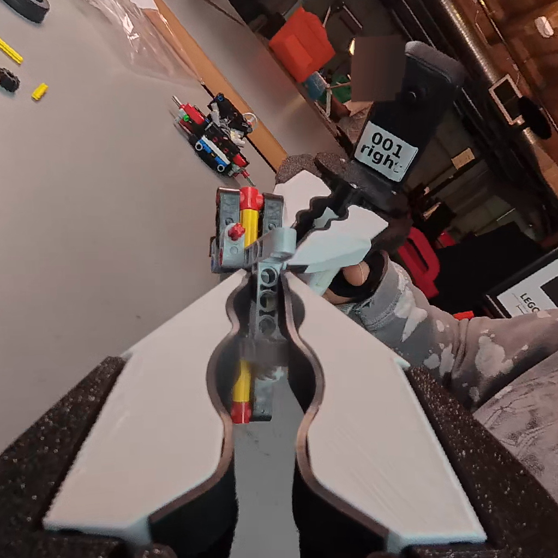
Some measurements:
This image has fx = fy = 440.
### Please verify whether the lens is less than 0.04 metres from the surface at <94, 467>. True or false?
False.

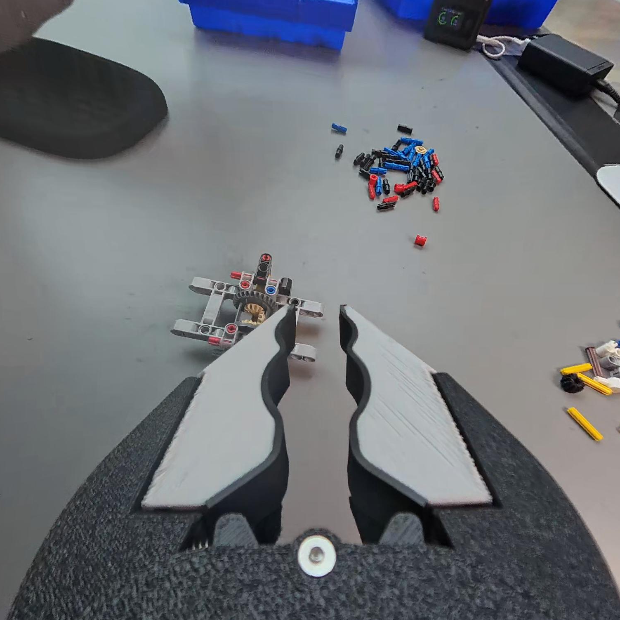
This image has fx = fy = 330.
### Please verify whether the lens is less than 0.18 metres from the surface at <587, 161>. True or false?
False.

